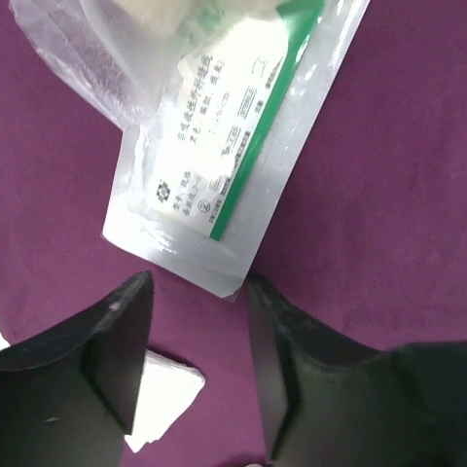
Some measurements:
**Question:** Which is the closer one to the gripper tips, the white packet @ (204, 165) or the cloth @ (392, 240)? Tell me briefly.
**Answer:** Looks like the white packet.

